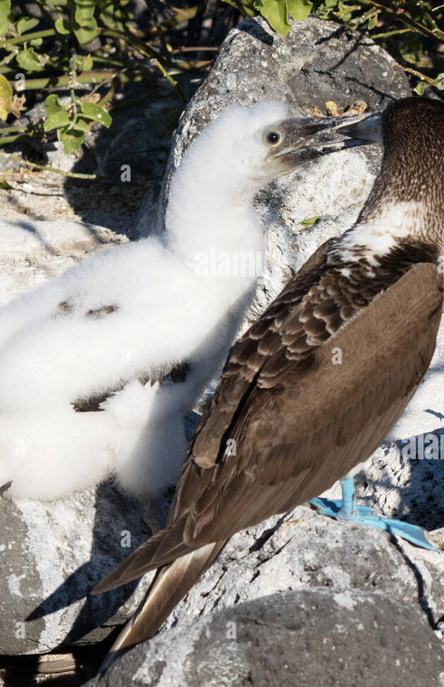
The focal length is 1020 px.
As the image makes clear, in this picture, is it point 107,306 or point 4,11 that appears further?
point 4,11

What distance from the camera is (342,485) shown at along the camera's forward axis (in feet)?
11.5

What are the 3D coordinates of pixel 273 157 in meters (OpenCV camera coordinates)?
(0.19, -0.70, 3.80)

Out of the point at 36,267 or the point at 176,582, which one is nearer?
the point at 176,582

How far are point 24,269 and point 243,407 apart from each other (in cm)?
259

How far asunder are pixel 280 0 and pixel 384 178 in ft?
6.59

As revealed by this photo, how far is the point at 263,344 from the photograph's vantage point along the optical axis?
327 centimetres

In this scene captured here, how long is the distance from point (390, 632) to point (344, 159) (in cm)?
315

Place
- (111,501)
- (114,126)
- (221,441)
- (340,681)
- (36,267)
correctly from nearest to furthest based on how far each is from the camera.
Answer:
(340,681) → (221,441) → (111,501) → (36,267) → (114,126)

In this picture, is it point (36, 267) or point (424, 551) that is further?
point (36, 267)

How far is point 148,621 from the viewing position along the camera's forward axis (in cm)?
297

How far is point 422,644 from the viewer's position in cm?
271

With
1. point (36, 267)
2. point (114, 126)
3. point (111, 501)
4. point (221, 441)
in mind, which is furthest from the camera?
point (114, 126)

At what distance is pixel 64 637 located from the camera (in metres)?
3.63

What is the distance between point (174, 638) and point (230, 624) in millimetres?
155

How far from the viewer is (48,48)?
24.0 feet

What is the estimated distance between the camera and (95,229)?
19.9 feet

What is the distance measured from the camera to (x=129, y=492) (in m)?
3.83

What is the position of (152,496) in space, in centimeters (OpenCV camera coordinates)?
(-26, 56, 377)

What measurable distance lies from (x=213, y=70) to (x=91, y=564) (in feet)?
9.96

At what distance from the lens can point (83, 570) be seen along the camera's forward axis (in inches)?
144

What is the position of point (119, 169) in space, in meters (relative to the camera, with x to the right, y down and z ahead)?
(-0.68, -1.16, 6.77)

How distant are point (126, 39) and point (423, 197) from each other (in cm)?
317
